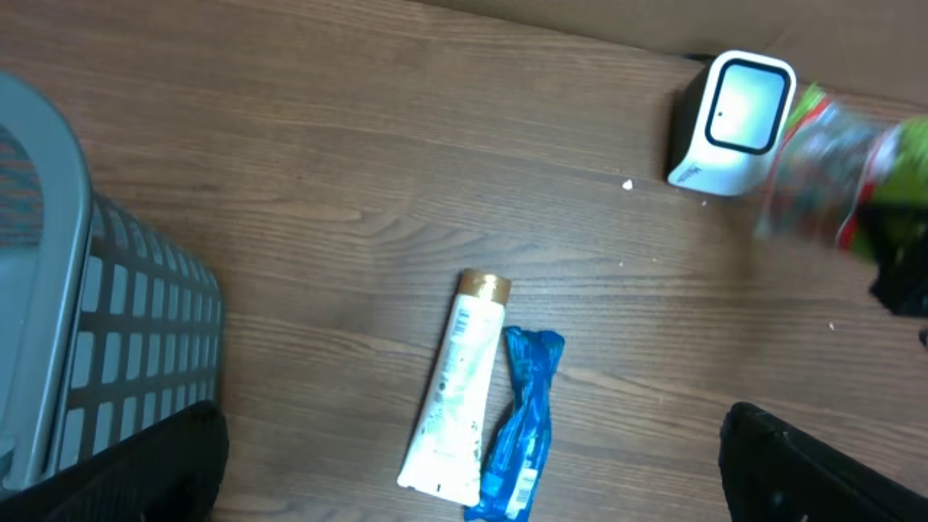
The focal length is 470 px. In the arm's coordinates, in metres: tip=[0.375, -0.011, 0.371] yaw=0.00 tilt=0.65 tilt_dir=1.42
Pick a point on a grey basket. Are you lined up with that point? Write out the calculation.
Grey basket: at (110, 297)
Going straight down, the gripper lands at: (420, 369)
Gap right in the image ≈ -0.165 m
Gap up in the image ≈ 0.042 m
Image right, in the arm's axes = (cos(yaw), sin(yaw)) = (cos(0.00), sin(0.00)) = (1.000, 0.000)
Image up, in the arm's axes = (-sin(yaw), cos(yaw)) = (0.000, 1.000)
Move = gap right × image right + gap up × image up = -0.165 × (1.000, 0.000) + 0.042 × (0.000, 1.000) = (-0.165, 0.042) m
Goal = tip + move = (0.375, -0.011) + (-0.165, 0.042) = (0.210, 0.031) m
Distance to move = √((-0.165)² + 0.042²) = 0.170 m
Lined up (within 0.02 m)? 0.170 ≥ 0.02, so no
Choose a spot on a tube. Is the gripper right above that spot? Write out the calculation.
Tube: at (440, 471)
Going straight down, the gripper lands at: (420, 369)
Gap right in the image ≈ 0.020 m
Gap up in the image ≈ -0.092 m
Image right, in the arm's axes = (cos(yaw), sin(yaw)) = (cos(0.00), sin(0.00)) = (1.000, 0.000)
Image up, in the arm's axes = (-sin(yaw), cos(yaw)) = (0.000, 1.000)
Move = gap right × image right + gap up × image up = 0.020 × (1.000, 0.000) + (-0.092) × (0.000, 1.000) = (0.020, -0.092) m
Goal = tip + move = (0.375, -0.011) + (0.020, -0.092) = (0.395, -0.103) m
Distance to move = √(0.020² + (-0.092)²) = 0.094 m
Lined up (within 0.02 m)? 0.094 ≥ 0.02, so no
